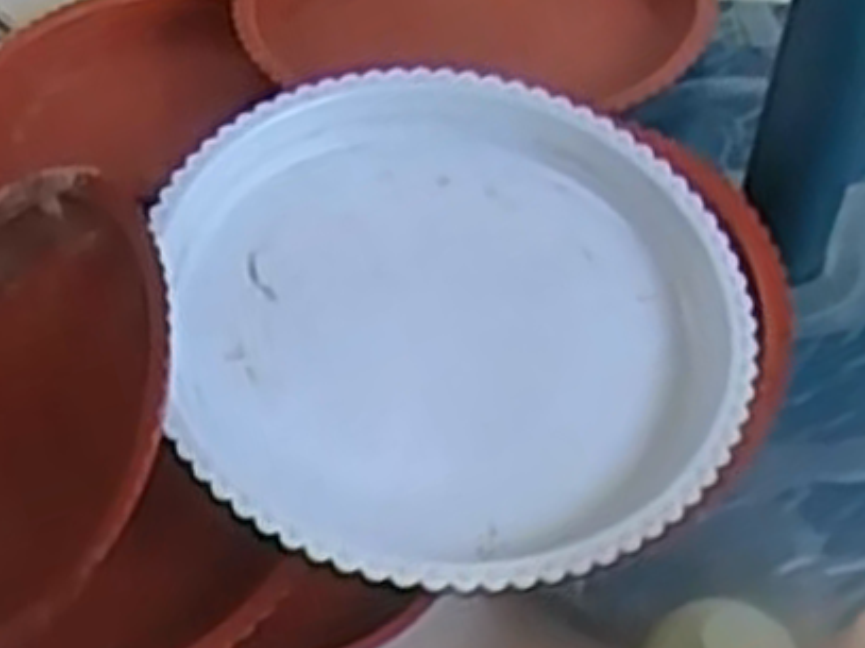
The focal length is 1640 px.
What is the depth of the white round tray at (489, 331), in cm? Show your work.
Endpoints: (167, 323), (757, 323)
Real span ≈ 29.1 cm
Span in pixels = 757 − 167 = 590 px
Depth = focal length × real span / span in pixels = 1640 × 29.1 / 590 = 80.9 cm
